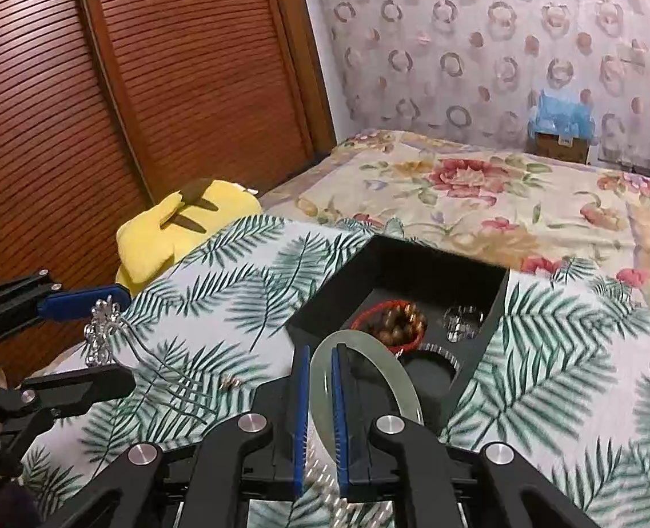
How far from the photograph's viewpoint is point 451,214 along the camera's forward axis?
936 mm

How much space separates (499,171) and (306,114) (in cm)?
80.0

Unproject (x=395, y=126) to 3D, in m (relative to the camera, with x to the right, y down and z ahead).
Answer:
(0.463, -0.900, 2.147)

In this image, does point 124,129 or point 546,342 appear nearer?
point 546,342

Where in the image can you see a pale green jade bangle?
[368, 368]

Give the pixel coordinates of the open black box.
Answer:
[437, 257]

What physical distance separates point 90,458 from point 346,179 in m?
1.083

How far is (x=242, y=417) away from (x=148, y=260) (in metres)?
0.652

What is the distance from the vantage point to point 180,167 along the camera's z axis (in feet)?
3.146

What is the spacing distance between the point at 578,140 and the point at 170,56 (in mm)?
1801

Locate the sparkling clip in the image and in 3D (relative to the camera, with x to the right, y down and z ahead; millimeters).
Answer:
[102, 326], at (-114, 32, 153)

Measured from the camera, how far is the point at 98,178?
78.9 cm

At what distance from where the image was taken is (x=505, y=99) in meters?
1.639

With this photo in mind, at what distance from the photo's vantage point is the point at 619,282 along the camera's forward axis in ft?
1.913

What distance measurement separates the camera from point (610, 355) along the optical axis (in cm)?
21.3

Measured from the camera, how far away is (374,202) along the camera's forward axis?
1.062m

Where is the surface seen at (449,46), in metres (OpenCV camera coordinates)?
(0.704, -1.232, 1.627)

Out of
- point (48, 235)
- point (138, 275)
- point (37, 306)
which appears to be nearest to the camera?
point (37, 306)

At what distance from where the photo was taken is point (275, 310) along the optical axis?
14.02 inches

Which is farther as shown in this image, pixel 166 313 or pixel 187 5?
pixel 187 5
